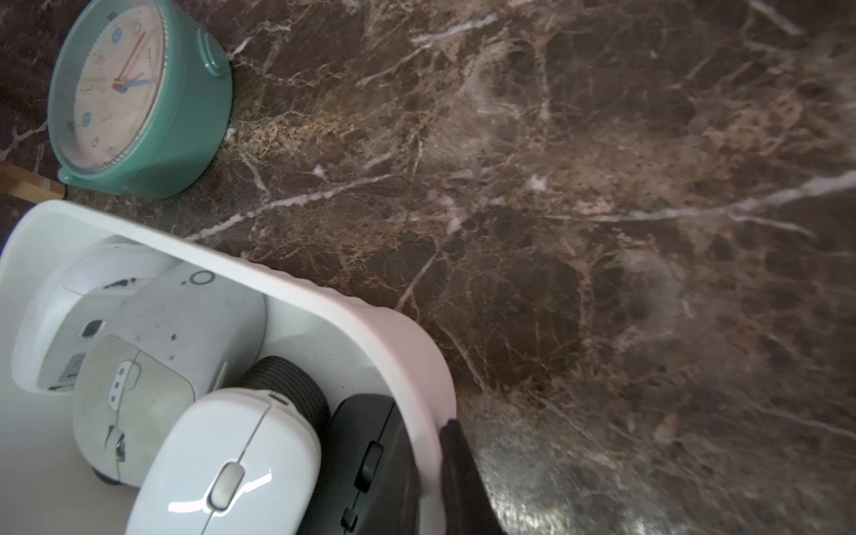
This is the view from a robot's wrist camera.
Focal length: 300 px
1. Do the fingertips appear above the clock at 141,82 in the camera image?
No.
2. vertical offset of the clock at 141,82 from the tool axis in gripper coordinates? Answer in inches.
The gripper should go 4.0 inches up.
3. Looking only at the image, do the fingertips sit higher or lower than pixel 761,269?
In the image, the fingertips appear lower than pixel 761,269.
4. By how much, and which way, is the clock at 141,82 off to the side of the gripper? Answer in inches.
Estimate: 7.0 inches to the left.
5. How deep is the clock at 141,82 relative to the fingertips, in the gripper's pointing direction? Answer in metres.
0.149 metres from the fingertips.
